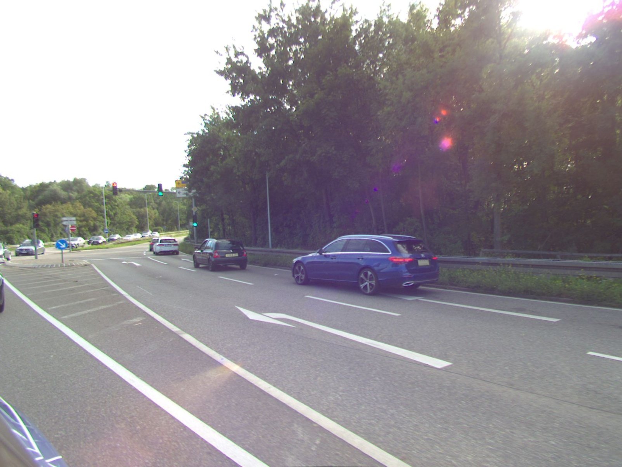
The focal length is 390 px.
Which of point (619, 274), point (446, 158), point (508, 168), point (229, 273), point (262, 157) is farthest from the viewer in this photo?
point (262, 157)

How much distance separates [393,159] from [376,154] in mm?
668

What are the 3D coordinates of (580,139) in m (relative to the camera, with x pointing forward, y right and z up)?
(12.28, 8.81, 2.98)

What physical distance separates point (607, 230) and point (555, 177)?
2.50m

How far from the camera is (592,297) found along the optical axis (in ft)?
24.7

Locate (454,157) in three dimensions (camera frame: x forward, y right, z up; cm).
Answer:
(1788, 675, 349)

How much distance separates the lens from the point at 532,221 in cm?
1413

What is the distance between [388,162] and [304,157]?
381 centimetres

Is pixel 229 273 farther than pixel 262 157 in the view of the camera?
No

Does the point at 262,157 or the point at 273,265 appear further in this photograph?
the point at 262,157

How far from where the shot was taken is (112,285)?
13169 mm

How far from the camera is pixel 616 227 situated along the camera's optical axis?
12.4 meters

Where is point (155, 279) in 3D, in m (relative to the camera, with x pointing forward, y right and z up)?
(14.61, -5.72, -1.65)

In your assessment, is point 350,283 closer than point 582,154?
Yes

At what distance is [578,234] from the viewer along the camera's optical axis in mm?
13357

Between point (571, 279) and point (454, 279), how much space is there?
2508mm

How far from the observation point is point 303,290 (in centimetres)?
1082

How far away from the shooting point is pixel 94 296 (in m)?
10.5

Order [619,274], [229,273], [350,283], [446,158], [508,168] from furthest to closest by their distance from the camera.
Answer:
[446,158], [229,273], [508,168], [350,283], [619,274]

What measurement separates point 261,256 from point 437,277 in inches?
535

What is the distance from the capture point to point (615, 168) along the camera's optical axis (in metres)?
11.6

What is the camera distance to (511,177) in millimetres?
12217

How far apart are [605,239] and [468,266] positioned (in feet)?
23.6
